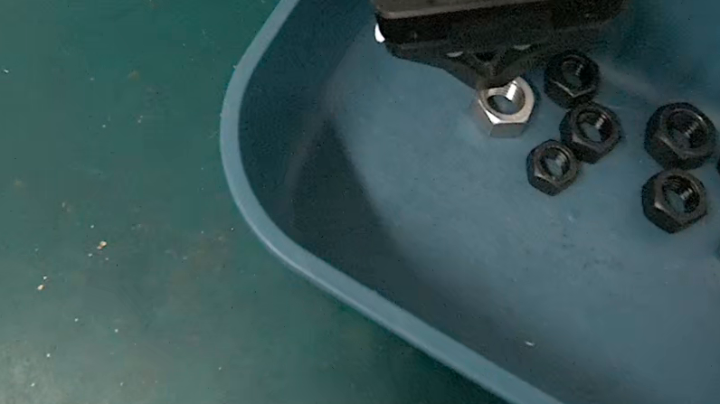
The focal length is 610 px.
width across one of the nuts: 3.0 centimetres.
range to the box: 24.6 centimetres.
